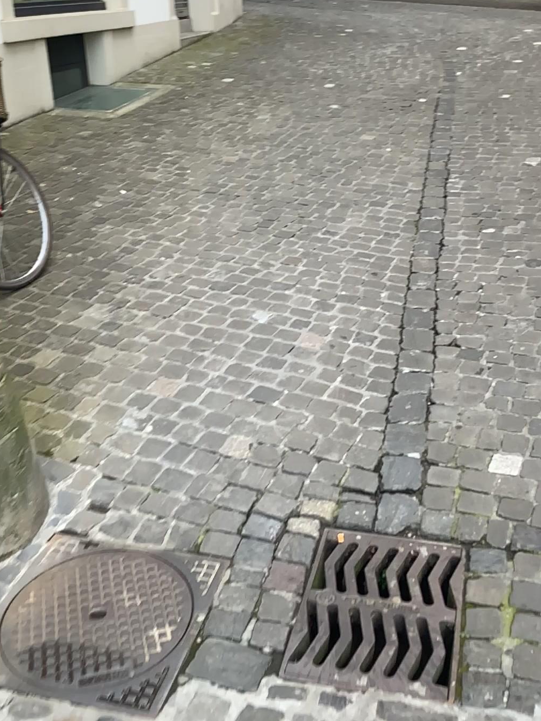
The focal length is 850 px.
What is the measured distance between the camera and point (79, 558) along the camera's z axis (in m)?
2.30

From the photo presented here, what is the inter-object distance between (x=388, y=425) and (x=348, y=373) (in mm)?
350

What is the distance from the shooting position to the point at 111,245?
163 inches

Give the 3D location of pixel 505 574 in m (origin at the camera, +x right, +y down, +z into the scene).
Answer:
(0.59, 0.54, 2.17)

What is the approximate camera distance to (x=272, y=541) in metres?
2.34

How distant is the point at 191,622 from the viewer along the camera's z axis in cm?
209

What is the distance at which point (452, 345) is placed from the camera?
3.24 metres

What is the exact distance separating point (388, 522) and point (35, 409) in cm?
108

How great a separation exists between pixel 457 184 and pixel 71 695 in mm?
3739

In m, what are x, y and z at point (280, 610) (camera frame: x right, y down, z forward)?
(0.02, 0.61, 2.12)

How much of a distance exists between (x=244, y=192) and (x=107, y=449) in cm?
246

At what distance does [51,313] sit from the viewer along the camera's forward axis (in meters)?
3.49

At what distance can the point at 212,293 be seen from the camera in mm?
3669

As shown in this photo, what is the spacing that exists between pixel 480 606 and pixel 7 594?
118cm

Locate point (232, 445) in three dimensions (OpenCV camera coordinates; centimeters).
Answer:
(-12, 27, 273)

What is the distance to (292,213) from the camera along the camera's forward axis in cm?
453

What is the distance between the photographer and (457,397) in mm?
2920
